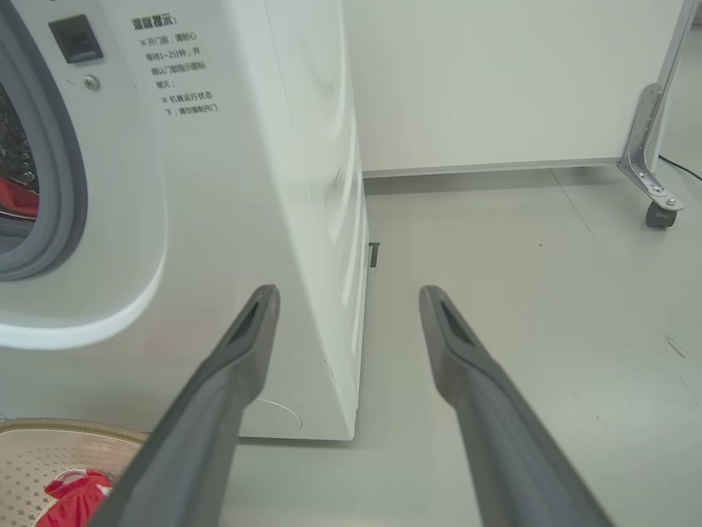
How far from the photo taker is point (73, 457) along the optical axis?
36.7 cm

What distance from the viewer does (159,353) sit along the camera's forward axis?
1.028ft

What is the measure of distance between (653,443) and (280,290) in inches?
18.16

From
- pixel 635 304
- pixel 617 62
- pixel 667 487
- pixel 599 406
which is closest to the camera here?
pixel 667 487

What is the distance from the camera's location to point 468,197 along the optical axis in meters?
0.865

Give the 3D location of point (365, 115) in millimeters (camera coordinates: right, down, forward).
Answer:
(26, -307, 775)

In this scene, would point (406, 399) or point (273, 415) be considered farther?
point (406, 399)

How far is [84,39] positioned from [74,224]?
127 mm

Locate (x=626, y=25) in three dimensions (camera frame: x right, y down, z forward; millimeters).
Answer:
(474, -409, 652)

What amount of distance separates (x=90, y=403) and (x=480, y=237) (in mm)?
697

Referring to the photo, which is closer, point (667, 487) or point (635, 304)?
point (667, 487)

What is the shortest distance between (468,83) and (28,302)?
0.768 m

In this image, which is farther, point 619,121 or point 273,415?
point 619,121

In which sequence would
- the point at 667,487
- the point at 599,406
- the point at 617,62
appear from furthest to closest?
the point at 617,62 → the point at 599,406 → the point at 667,487

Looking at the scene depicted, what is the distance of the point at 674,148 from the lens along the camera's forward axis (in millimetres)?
945

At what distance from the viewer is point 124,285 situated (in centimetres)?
28.3

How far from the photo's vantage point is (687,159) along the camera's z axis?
2.934 feet

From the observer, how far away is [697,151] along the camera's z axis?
91.7 centimetres

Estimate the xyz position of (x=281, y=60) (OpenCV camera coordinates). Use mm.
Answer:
(-42, -121, 221)

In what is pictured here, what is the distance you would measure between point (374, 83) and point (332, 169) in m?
0.444

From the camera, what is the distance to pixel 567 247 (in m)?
0.688

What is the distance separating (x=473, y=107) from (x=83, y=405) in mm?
820

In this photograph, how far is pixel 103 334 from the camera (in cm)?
30.1
